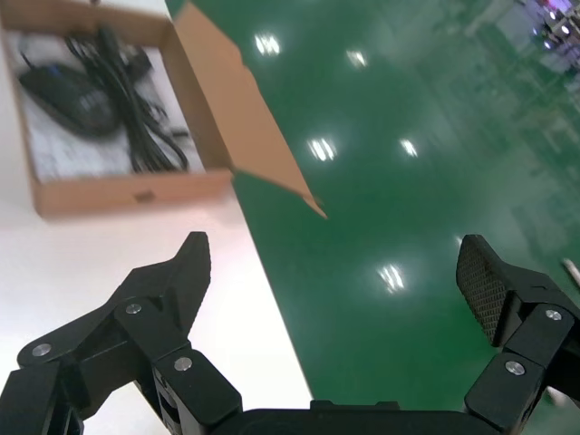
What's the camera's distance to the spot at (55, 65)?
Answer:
Close to 16.4 inches.
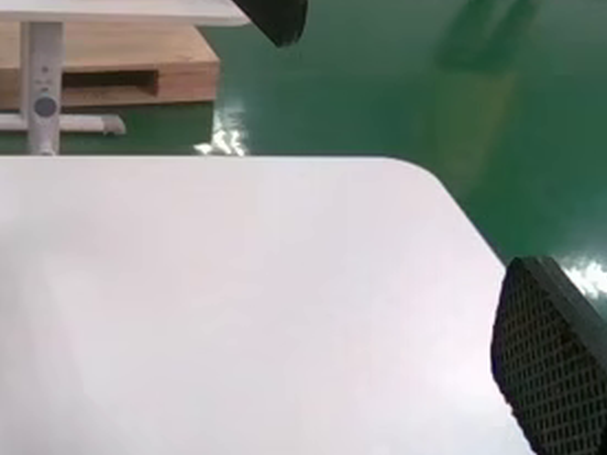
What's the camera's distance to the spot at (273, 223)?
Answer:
Close to 33.2 inches.
